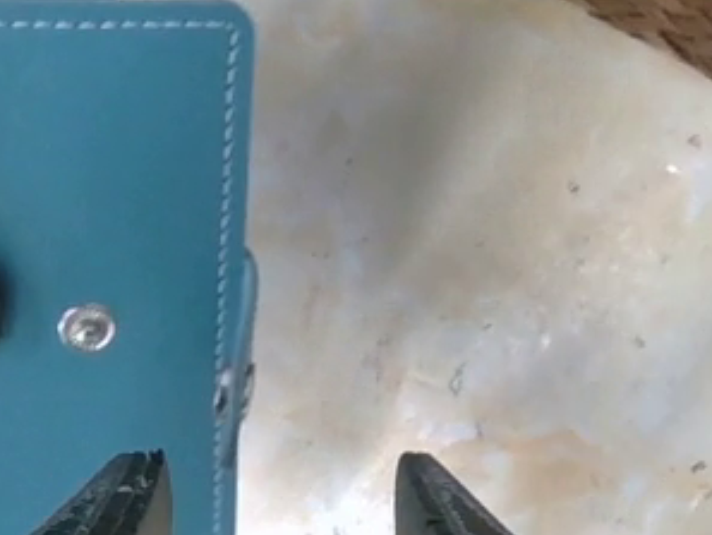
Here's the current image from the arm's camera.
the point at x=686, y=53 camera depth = 20.9 cm.
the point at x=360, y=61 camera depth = 24.4 cm.
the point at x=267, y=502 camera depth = 24.8 cm.
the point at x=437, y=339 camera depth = 23.7 cm.
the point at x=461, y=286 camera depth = 23.5 cm.
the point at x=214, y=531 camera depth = 18.7 cm.
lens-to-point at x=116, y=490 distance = 12.0 cm.
